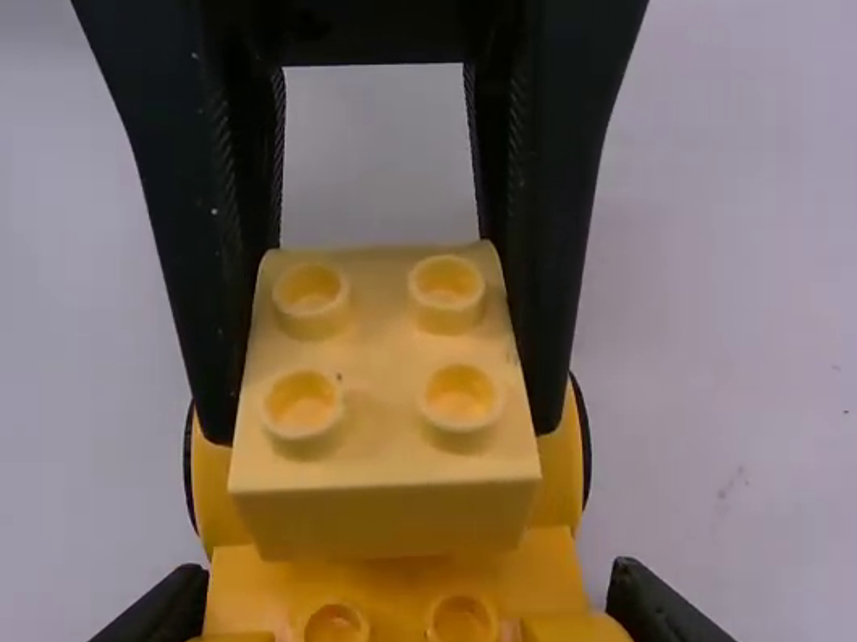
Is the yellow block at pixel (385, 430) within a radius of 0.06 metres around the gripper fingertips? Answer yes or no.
yes

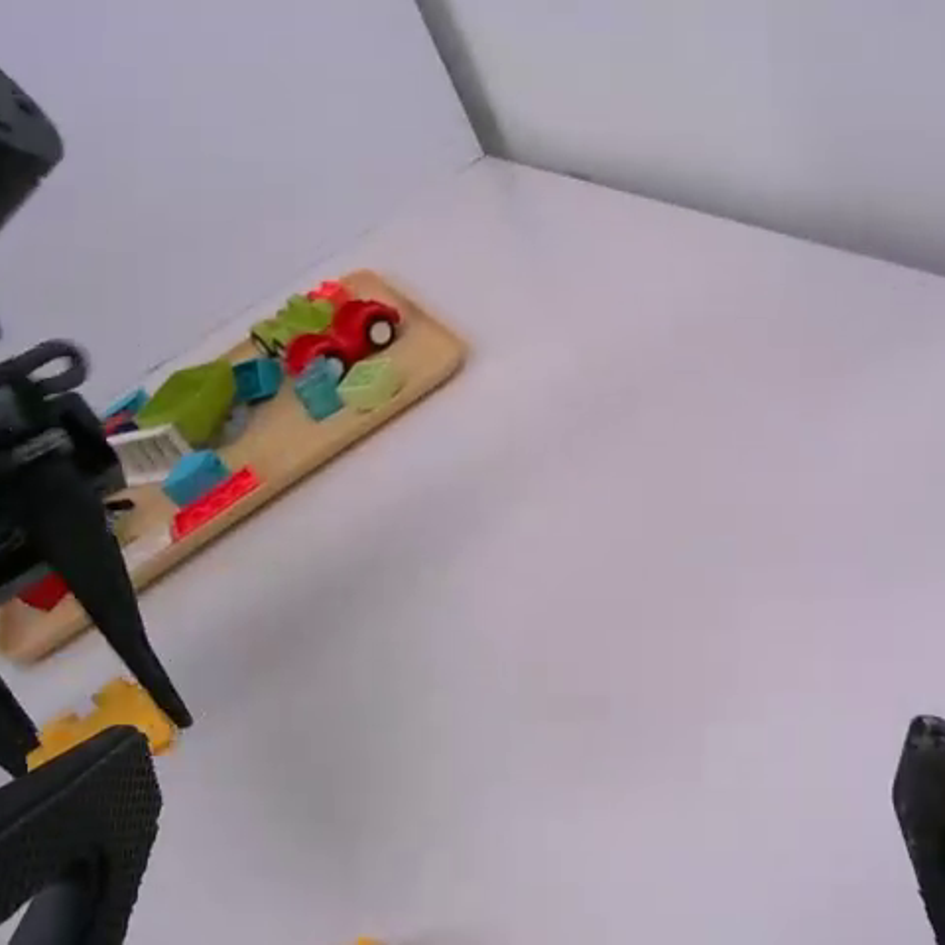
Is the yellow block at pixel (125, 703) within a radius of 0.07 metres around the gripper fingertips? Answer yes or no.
no

